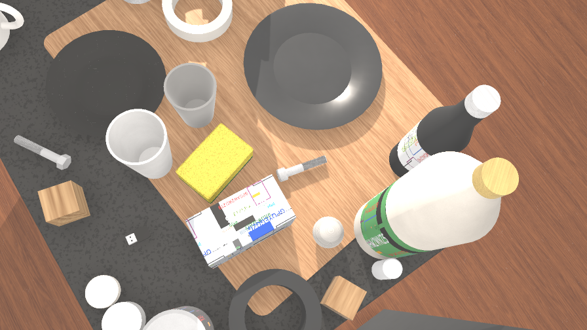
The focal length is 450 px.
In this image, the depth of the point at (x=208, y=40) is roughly 699 mm.
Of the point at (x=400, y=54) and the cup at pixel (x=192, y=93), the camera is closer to the cup at pixel (x=192, y=93).
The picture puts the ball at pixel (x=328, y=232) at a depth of 598 mm.
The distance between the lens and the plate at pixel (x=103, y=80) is 663 mm.
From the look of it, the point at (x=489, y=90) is 462 mm from the camera.
